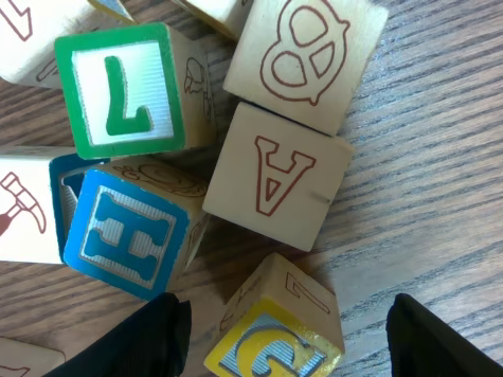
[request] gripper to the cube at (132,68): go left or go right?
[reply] Left, as far as I can tell.
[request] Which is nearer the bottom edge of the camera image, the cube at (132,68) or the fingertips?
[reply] The fingertips are closer to the bottom edge than the cube at (132,68).
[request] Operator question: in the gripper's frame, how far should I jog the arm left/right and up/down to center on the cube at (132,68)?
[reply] Move 33 millimetres to the left and 63 millimetres up.
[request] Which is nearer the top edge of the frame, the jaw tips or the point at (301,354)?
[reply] The jaw tips are nearer the top of the frame than the point at (301,354).
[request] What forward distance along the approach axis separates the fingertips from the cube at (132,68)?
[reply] Roughly 15 millimetres.
